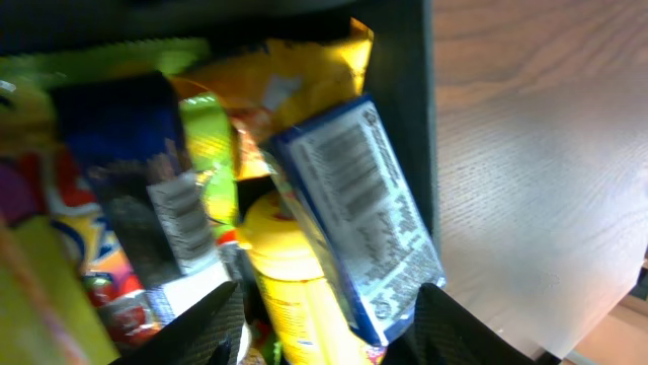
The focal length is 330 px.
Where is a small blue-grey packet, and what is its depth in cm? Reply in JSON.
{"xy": [336, 172], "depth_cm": 9.8}
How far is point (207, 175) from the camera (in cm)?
12.5
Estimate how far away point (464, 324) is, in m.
0.068
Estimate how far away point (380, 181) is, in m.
0.106
